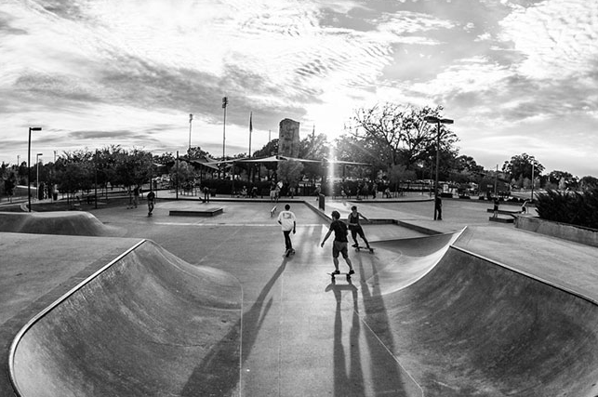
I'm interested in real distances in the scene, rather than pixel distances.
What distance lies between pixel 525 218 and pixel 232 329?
17.1 meters

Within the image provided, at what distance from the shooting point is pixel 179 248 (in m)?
15.1

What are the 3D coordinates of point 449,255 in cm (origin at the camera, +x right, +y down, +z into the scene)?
(339, 128, 996)

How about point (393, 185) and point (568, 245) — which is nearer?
point (568, 245)

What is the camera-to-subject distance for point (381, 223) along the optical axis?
70.0ft

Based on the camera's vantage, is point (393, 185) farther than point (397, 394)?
Yes

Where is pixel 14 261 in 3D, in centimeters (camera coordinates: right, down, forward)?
(-491, 114, 840)

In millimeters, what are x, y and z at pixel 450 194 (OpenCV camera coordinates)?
(18817, -404, 55458)

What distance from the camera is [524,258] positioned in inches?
363

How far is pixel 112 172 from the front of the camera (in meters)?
43.5

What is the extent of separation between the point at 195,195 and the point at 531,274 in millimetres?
42642

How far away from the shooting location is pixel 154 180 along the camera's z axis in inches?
3119

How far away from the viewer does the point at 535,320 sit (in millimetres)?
6337

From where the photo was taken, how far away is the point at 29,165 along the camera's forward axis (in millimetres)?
37852

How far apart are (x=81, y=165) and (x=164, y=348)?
126 ft

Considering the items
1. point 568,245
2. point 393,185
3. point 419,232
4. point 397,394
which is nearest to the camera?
point 397,394

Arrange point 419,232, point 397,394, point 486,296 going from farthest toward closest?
point 419,232, point 486,296, point 397,394

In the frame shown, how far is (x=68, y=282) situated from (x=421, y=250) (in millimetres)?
10243

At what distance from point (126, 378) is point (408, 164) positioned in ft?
223

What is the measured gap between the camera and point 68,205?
33.8 meters

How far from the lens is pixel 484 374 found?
5684 millimetres

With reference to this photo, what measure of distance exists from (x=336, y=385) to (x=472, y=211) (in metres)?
30.0

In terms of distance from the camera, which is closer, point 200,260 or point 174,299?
point 174,299
